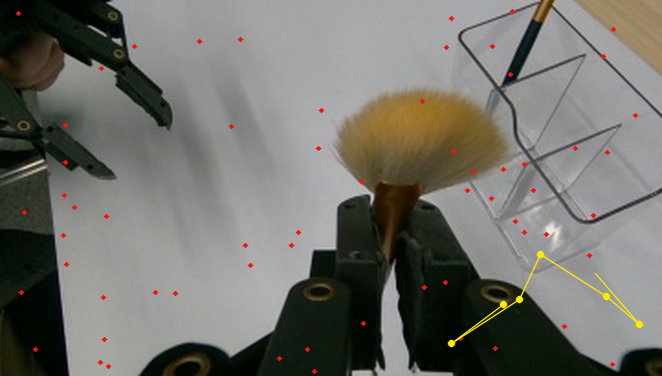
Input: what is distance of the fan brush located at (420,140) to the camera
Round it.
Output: 9 cm.
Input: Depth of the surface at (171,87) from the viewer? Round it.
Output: 39 cm.
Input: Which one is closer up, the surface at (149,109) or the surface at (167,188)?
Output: The surface at (149,109).
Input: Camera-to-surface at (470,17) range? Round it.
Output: 38 cm.
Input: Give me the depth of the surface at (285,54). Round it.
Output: 39 cm.
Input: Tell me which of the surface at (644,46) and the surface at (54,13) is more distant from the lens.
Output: The surface at (644,46).
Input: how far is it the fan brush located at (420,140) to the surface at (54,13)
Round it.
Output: 24 cm.
